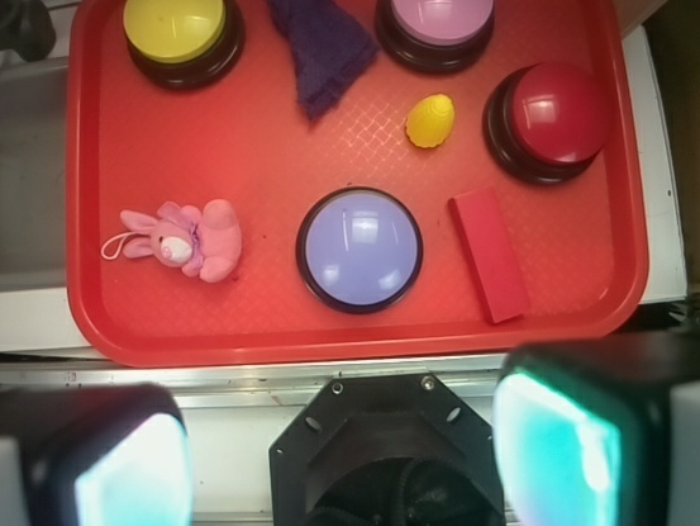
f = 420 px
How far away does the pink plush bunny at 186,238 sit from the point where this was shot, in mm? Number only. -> 270
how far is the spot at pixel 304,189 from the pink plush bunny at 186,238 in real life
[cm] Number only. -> 8.6
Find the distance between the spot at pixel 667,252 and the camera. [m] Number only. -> 0.306
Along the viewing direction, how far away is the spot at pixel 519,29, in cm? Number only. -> 30.6
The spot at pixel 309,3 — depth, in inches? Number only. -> 11.4
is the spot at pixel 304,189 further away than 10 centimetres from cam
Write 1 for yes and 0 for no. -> 1
